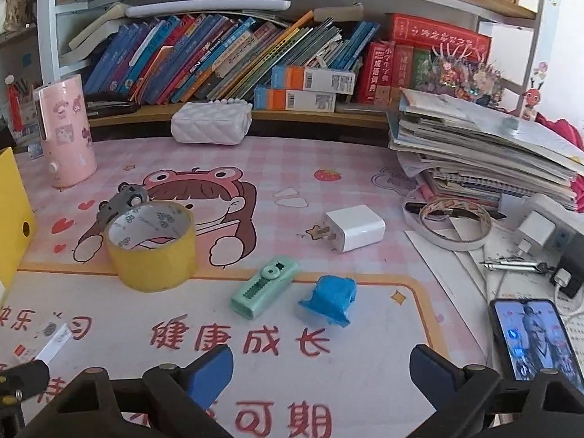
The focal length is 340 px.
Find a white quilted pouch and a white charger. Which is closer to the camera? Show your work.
White quilted pouch: at (210, 122), depth ~ 48.3 cm
White charger: at (354, 228), depth ~ 32.7 cm
Compare the depths: 32.7 < 48.3
Closer to the camera: white charger
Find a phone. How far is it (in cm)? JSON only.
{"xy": [536, 337], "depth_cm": 24.8}
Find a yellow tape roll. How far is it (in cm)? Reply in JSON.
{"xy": [151, 251], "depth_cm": 25.4}
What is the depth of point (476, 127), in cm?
36.2
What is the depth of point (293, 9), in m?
0.518
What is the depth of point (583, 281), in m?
0.276
